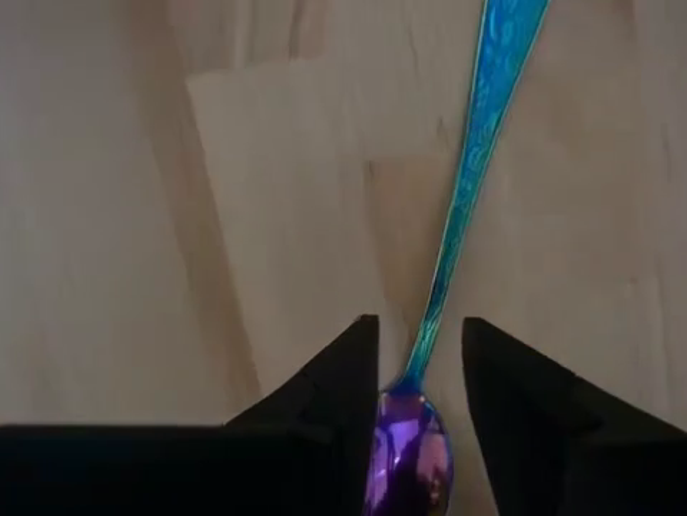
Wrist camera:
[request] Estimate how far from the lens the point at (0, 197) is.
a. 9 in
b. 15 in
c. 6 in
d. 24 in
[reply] c
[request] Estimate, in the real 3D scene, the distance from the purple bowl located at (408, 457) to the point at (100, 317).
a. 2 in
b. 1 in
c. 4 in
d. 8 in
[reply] c
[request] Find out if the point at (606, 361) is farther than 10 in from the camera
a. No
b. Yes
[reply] a
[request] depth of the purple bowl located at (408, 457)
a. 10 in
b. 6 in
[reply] b
